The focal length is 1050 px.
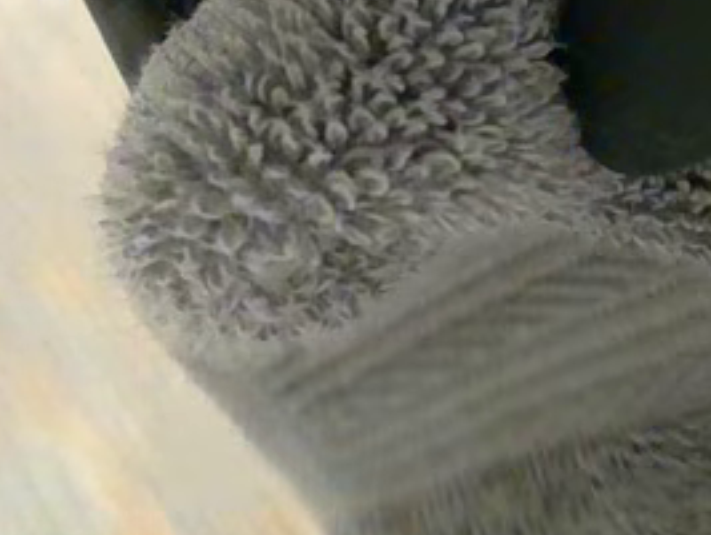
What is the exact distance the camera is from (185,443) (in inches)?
21.32

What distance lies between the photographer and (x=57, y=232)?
1.908 feet

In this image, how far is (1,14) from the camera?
2.041 ft

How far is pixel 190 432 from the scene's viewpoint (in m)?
0.54

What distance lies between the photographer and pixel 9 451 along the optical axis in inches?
21.80

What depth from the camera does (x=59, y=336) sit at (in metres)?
0.57

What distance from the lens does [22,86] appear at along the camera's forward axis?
1.995ft
